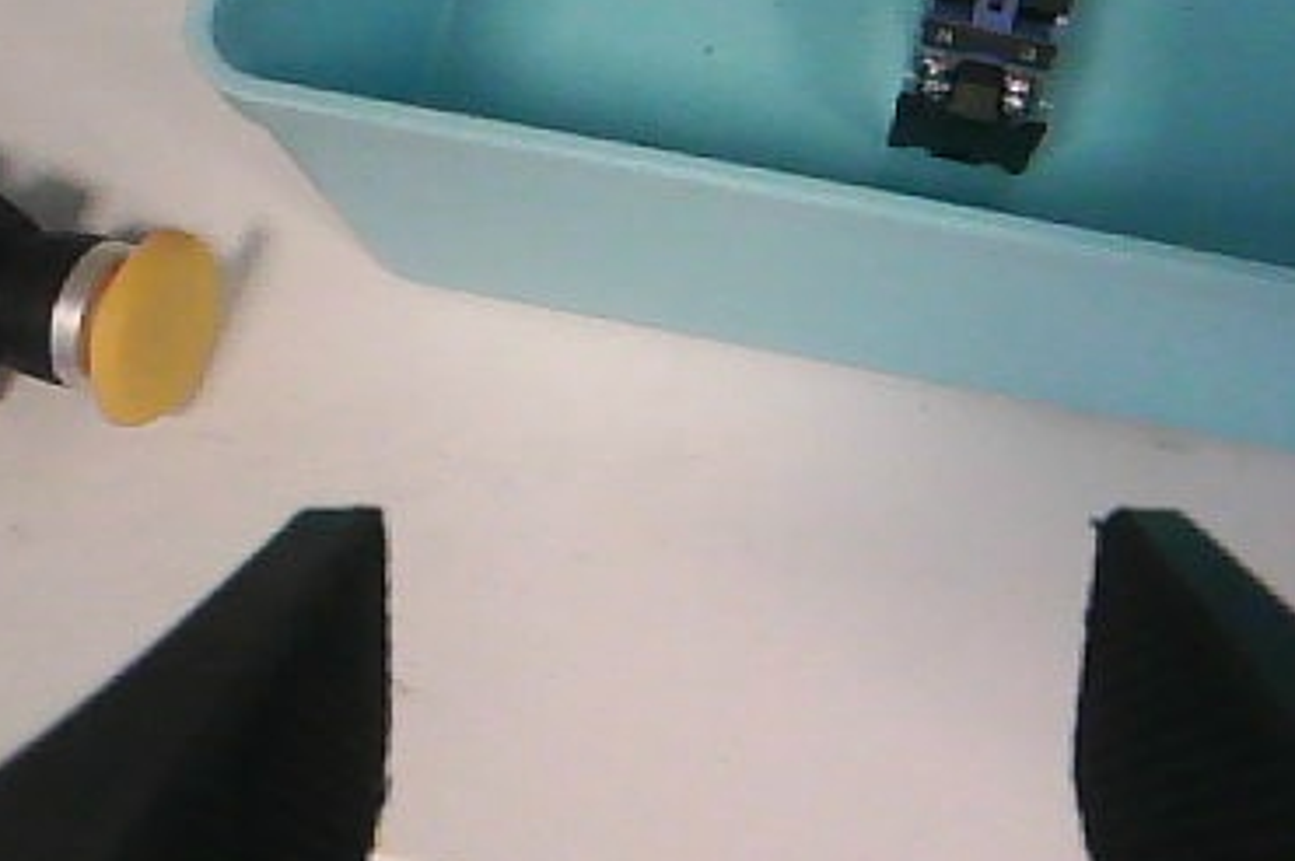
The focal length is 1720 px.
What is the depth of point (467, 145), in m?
0.275
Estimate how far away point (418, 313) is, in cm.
36.6
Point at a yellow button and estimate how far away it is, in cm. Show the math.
Location: (152, 337)
Endpoints: (121, 420), (184, 231)
Apparent size = √((184 - 121)² + (420 - 231)²) = 199 px
Real size ≈ 3.9 cm
Distance = focal length · real size / apparent size = 1720 · 3.9 / 199 = 33.7 cm
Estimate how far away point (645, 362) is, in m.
0.363
